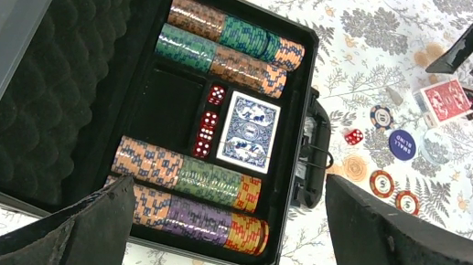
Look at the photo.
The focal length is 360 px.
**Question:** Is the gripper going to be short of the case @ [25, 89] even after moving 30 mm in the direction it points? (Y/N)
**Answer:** Y

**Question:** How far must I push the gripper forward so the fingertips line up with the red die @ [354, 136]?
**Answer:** That'd be 254 mm.

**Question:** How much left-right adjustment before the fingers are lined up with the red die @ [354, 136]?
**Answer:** About 178 mm right, I think.

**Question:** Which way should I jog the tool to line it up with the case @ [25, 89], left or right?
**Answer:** I'm going with left.

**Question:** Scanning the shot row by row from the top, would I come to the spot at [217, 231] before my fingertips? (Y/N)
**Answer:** N.

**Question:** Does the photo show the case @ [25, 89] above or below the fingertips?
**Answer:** In the photo, the case @ [25, 89] is above the fingertips.

